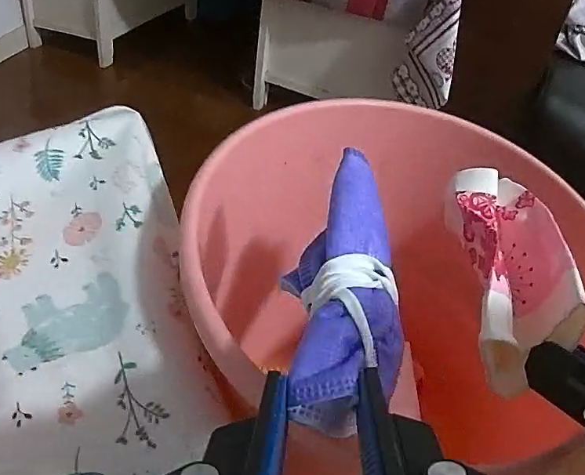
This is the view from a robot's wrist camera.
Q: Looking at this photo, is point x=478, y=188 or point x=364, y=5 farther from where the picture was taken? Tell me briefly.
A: Point x=364, y=5, by depth.
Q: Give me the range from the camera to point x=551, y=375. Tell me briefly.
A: About 143 mm from the camera.
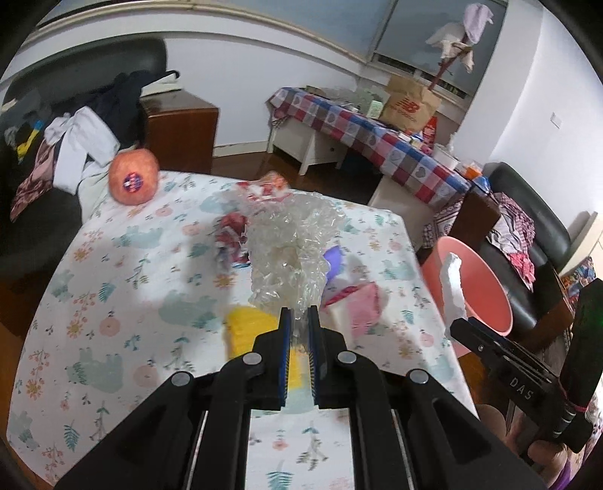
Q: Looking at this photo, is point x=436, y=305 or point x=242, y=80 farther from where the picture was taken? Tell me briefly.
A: Point x=242, y=80, by depth.
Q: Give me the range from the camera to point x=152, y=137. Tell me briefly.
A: About 391 mm from the camera.
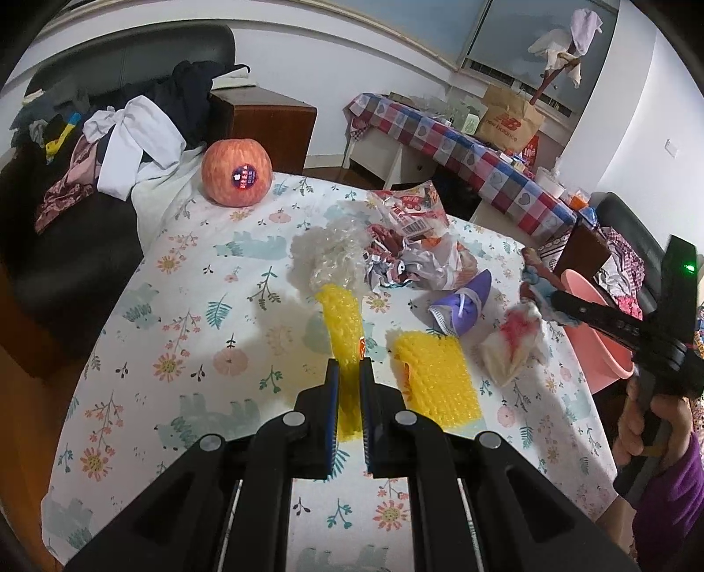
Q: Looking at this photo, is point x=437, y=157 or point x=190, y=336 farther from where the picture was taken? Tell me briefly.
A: Point x=437, y=157, by depth.
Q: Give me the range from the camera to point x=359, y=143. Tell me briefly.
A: About 1515 mm from the camera.
